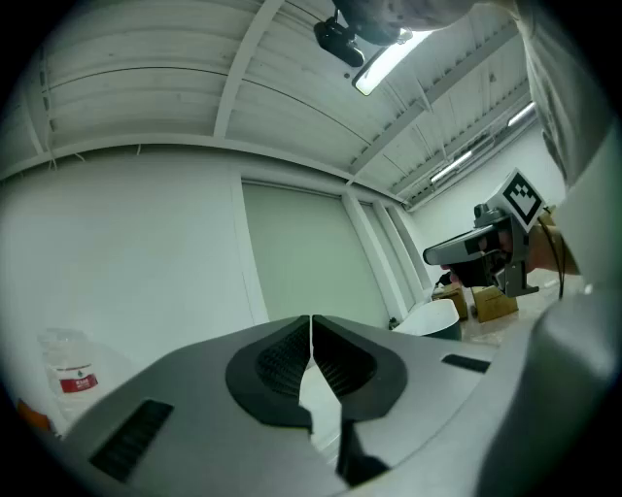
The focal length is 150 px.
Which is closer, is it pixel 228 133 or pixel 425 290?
pixel 228 133

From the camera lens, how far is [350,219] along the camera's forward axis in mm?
2097

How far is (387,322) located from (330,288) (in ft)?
3.36

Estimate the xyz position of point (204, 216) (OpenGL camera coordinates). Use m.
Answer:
(-0.696, 0.203, -0.828)

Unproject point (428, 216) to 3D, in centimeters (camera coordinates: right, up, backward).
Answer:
(361.2, 95.6, -378.2)

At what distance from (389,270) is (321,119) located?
1989 millimetres

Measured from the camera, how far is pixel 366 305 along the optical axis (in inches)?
61.62

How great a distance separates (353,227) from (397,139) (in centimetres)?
138.7

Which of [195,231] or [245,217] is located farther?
[245,217]

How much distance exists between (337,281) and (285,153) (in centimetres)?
139.2

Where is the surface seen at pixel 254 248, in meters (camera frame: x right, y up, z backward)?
(-0.443, -0.009, -1.098)

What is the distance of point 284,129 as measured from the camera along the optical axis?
1208 mm

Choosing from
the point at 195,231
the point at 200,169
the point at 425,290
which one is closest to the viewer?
the point at 195,231

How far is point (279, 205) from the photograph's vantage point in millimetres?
1430

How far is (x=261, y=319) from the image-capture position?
2.591ft

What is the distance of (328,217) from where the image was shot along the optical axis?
181.6 centimetres

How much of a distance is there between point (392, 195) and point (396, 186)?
10.11 inches

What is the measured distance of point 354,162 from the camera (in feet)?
6.42

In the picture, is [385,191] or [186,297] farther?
[385,191]

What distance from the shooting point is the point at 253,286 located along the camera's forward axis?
2.767 ft

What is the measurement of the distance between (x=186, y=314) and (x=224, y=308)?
0.20 meters

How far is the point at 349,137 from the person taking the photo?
151.4 centimetres

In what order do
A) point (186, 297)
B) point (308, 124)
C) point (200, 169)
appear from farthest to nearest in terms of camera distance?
point (308, 124), point (200, 169), point (186, 297)
